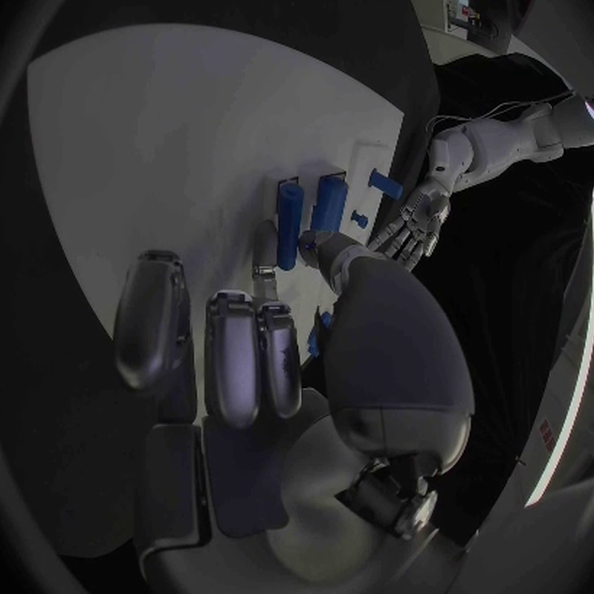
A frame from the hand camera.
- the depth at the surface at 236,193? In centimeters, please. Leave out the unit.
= 10.7
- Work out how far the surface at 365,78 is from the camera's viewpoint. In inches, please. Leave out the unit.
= 5.3
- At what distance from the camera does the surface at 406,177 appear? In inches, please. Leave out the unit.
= 17.0
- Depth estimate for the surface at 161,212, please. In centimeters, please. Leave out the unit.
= 7.8
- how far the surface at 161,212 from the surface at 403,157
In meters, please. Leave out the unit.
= 0.444
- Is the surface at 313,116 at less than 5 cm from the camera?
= No.
